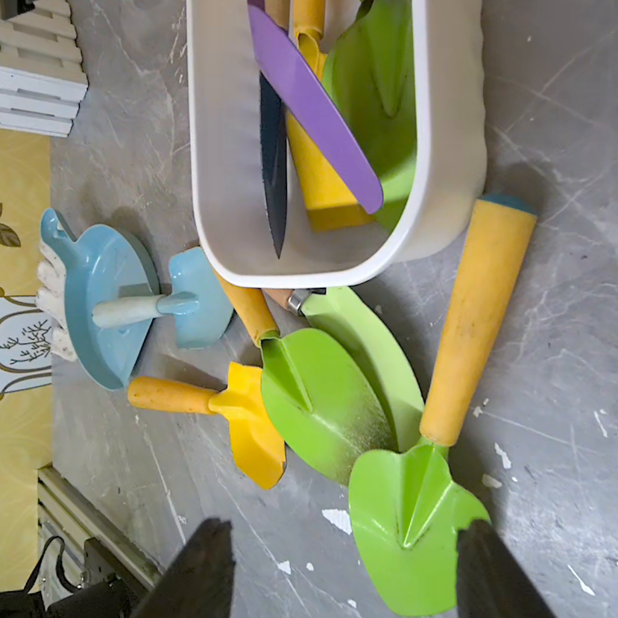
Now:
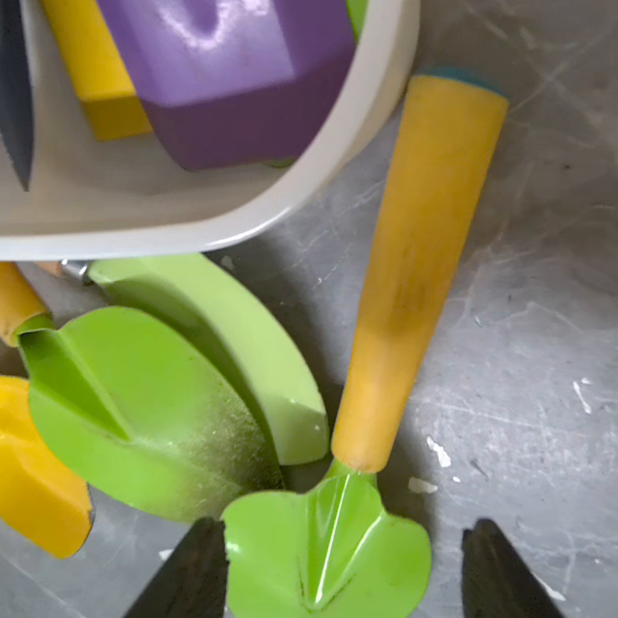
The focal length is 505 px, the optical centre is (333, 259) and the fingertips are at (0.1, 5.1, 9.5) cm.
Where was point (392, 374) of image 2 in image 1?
[455, 380]
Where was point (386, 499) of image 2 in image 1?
[455, 471]
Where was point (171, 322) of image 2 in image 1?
[342, 343]
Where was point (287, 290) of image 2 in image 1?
[411, 329]
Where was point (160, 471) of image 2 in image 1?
[325, 439]
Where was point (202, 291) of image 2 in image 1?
[361, 325]
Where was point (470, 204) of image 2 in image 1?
[509, 276]
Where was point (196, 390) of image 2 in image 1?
[351, 387]
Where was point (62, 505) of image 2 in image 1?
[269, 459]
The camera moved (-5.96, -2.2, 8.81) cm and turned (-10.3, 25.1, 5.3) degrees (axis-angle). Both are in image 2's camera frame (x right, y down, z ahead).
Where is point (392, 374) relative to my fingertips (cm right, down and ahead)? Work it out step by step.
In image 1: (455, 380)
Lens distortion: small
Without the rotation = (455, 380) rotated by (10.3, -25.1, -5.3) degrees = (236, 284)
Parallax in x = 236 - 392 = -156 px
Pixels from centre = 236 - 333 = -97 px
Depth = (focal length * move right - pixels from centre * move ahead) / parallax = (505 * (-5.96) - (-97) * 8.81) / (-156) = (-3009.8 - (-854.57)) / (-156) = -2155.23 / (-156) = 13.8 cm
Right of the camera ~ 1.6 cm
Down from the camera ~ 2.9 cm
Offset = (right, down, depth) - fingertips = (1.6, 2.9, 13.8) - (0.1, 5.1, 9.5) = (1.5, -2.2, 4.3) cm
Between the fingers? no
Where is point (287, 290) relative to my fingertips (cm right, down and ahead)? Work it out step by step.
In image 1: (411, 329)
Lens distortion: small
Without the rotation = (411, 329) rotated by (10.3, -25.1, -5.3) degrees = (187, 240)
Parallax in x = 187 - 287 = -100 px
Pixels from centre = 187 - 333 = -146 px
Depth = (focal length * move right - pixels from centre * move ahead) / parallax = (505 * (-5.96) - (-146) * 8.81) / (-100) = (-3009.8 - (-1286.26)) / (-100) = -1723.54 / (-100) = 17.2 cm
Right of the camera = (x - centre x) * depth / focal length = (287 - 333) * 17.2 / 505 = -1.6 cm
Down from the camera = (y - centre y) * depth / focal length = (290 - 259) * 17.2 / 505 = 1.1 cm
Offset = (right, down, depth) - fingertips = (-1.6, 1.1, 17.2) - (0.1, 5.1, 9.5) = (-1.7, -4.0, 7.7) cm
Between the fingers? no
